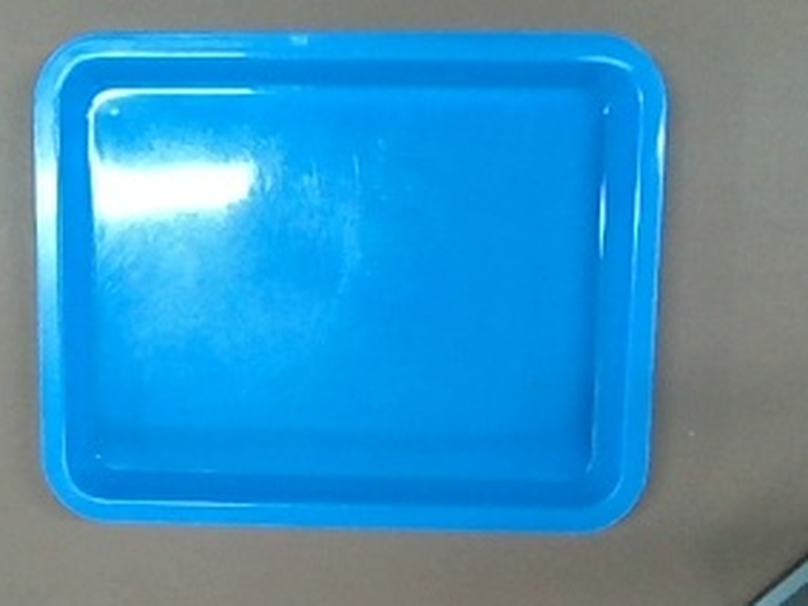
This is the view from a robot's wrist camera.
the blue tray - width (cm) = 33
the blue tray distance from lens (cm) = 60
